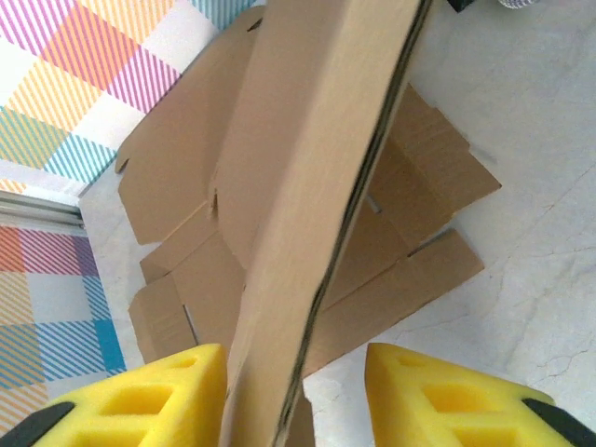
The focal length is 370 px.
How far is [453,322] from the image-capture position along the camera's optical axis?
32.2cm

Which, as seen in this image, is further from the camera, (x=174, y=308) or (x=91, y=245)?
(x=91, y=245)

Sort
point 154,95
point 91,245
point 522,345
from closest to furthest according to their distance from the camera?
point 522,345
point 154,95
point 91,245

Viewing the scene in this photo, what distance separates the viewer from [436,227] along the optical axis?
1.072ft

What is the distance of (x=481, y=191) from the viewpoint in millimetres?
317

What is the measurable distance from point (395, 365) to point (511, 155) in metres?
0.313

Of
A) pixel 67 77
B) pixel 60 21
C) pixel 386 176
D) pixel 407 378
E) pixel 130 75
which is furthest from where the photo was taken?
pixel 130 75

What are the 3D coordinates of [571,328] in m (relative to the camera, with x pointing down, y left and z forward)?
(0.080, -0.216, 0.280)

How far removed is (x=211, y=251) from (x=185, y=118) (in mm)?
207

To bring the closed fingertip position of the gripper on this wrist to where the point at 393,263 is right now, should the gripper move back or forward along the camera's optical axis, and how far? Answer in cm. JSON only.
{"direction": "forward", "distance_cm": 25.9}

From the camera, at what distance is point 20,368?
0.470 meters

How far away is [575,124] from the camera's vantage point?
0.986ft

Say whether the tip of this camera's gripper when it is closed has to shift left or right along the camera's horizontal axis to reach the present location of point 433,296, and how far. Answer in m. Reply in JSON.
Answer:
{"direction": "right", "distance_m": 0.127}

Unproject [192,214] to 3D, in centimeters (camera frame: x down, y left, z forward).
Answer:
(-1.4, 13.6, 49.6)

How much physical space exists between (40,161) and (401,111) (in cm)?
54.1

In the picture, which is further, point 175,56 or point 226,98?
point 175,56

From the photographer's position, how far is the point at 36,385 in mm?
472

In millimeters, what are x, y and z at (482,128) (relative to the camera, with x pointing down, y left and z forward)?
(-89, -176, 335)

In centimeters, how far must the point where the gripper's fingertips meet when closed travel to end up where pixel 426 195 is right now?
27.5

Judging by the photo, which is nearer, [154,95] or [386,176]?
[386,176]

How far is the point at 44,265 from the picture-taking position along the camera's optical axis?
587 millimetres

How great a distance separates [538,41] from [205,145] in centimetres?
39.0

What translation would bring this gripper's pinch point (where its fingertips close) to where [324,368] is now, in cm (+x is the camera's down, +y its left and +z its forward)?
(11.1, -3.2, 28.0)

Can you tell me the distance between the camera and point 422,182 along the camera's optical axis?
33.5cm

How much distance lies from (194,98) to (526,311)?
482 mm

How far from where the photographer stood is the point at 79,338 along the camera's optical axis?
55.6 cm

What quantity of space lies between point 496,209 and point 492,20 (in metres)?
0.186
